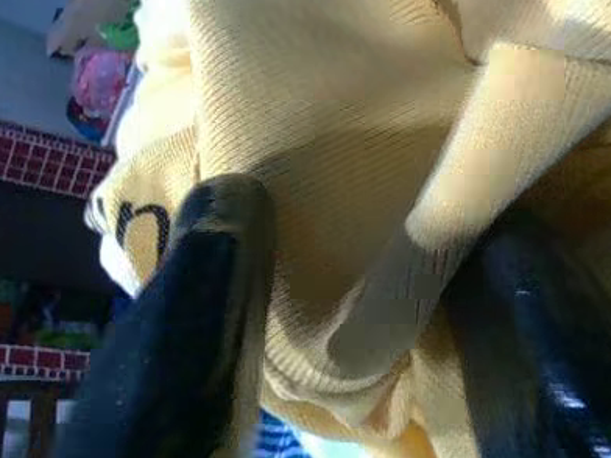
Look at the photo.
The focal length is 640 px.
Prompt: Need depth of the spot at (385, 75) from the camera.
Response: ~10.5 centimeters.

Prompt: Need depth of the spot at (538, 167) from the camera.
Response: ~7.6 centimeters.

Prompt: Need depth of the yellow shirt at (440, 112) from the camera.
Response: ~10.2 centimeters.

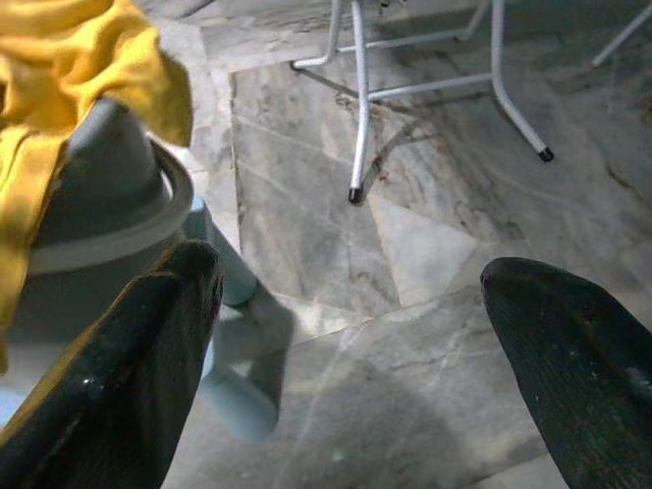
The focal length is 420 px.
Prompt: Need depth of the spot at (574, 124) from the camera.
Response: ~106.1 centimeters.

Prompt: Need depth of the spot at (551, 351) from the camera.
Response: ~7.2 centimeters.

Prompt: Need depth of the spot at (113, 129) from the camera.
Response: ~24.5 centimeters.

